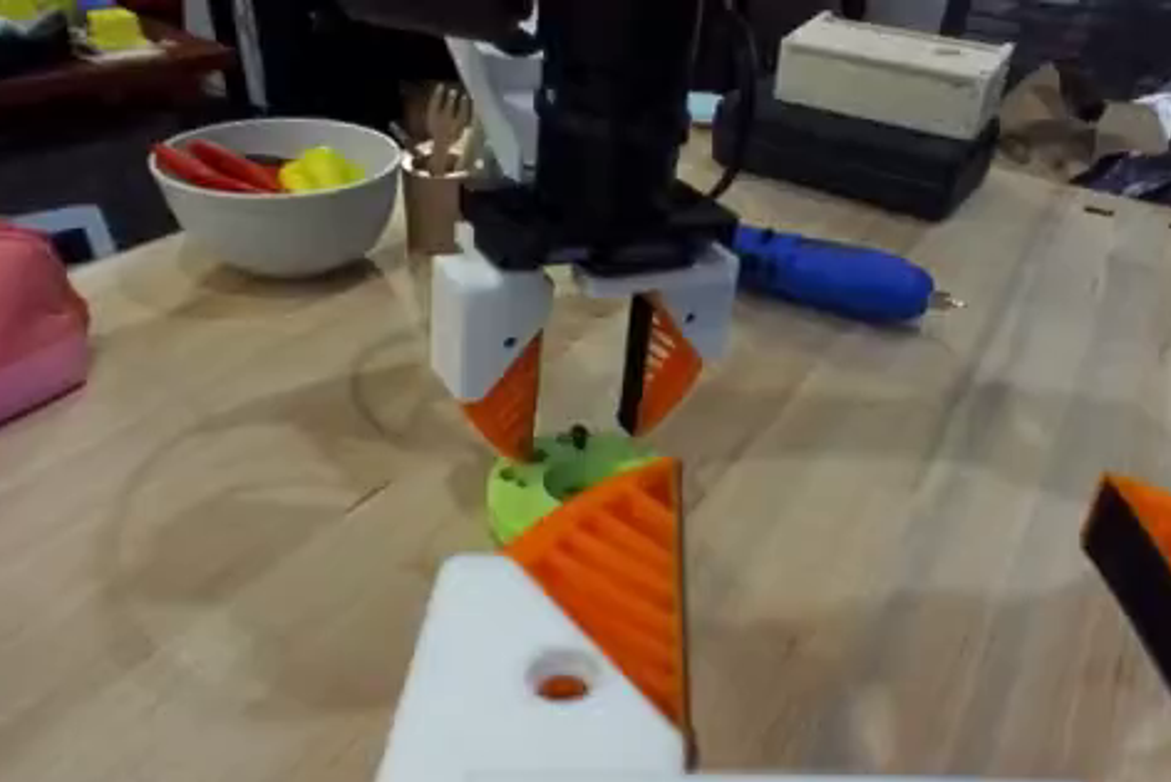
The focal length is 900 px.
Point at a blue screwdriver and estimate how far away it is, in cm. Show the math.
Location: (849, 281)
Edges: (837, 314), (854, 246)
Size in the image = √((854 - 837)² + (314 - 246)²) = 70 px
Real size ≈ 4.6 cm
Distance = focal length · real size / size in the image = 900 · 4.6 / 70 = 59.1 cm
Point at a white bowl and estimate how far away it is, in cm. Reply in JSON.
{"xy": [293, 234], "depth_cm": 55.5}
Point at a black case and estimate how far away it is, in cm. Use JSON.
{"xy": [911, 172], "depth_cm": 76.5}
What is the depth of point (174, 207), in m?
0.559
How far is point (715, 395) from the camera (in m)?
0.530
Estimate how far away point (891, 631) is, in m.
0.389
